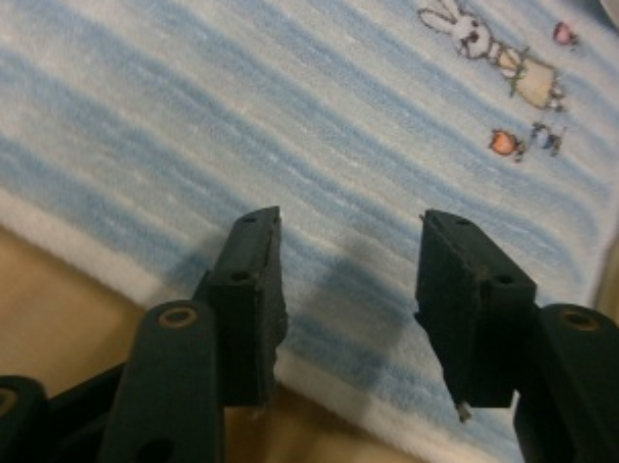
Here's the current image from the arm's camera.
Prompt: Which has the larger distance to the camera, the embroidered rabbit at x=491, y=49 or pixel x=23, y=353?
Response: The embroidered rabbit at x=491, y=49.

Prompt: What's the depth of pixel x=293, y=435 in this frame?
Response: About 4.2 in.

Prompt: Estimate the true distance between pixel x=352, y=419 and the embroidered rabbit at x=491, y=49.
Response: About 5.2 in.

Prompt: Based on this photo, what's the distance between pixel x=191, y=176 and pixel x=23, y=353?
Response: The distance is about 2.2 in.

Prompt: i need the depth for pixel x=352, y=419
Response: The camera is 4.7 in from pixel x=352, y=419.

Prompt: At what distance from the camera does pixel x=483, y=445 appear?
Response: 4.6 in.

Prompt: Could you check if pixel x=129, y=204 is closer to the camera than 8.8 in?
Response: Yes

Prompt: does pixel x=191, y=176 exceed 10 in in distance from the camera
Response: No

